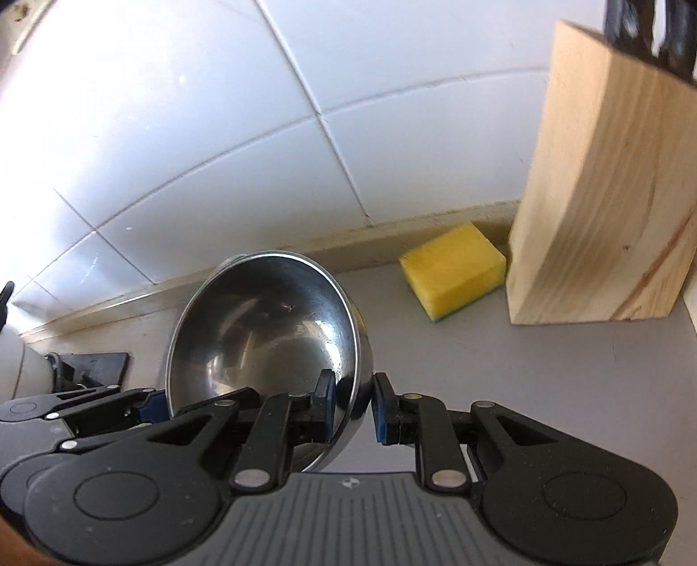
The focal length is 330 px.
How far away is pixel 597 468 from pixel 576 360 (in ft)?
0.666

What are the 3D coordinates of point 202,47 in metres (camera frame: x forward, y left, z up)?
(0.177, 0.102, 0.168)

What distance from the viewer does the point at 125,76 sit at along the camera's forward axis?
0.185 meters

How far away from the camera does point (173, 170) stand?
267 millimetres

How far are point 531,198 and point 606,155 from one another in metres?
0.089

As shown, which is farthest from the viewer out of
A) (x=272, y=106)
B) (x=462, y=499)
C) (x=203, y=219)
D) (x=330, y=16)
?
(x=203, y=219)

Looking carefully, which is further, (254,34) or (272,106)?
(272,106)

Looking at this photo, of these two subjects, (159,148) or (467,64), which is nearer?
(467,64)

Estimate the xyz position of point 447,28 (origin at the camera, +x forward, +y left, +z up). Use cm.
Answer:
(16.3, -6.2, 16.6)

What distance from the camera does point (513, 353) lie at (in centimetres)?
23.4

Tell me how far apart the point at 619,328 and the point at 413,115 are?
234mm

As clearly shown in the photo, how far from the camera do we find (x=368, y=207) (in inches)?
11.70

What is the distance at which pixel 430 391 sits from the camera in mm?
242

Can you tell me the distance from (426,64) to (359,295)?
0.214 m

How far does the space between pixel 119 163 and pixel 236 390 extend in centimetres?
25.9

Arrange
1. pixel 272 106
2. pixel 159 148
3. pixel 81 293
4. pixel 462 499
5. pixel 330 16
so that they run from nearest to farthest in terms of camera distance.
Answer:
pixel 462 499
pixel 330 16
pixel 272 106
pixel 159 148
pixel 81 293

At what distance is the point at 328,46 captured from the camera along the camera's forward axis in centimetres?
18.2

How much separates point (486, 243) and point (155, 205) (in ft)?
1.057

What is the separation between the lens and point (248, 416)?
0.280 ft

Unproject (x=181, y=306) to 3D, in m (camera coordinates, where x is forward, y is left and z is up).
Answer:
(0.427, 0.234, -0.030)

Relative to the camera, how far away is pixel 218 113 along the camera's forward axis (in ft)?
0.733

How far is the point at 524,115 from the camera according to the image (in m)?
0.205
